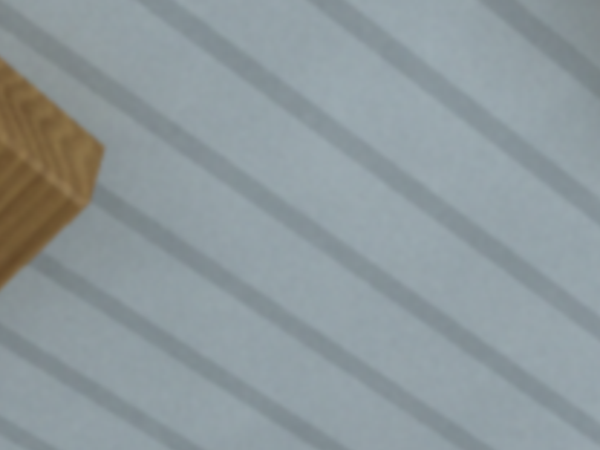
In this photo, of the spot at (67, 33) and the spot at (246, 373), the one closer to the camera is the spot at (67, 33).
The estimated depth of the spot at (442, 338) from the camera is 26 cm.
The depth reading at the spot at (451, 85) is 24 cm.
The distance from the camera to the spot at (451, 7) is 23 cm.
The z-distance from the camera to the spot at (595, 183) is 25 cm.
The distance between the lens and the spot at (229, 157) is 24 cm.
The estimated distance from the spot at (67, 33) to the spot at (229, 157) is 4 cm.
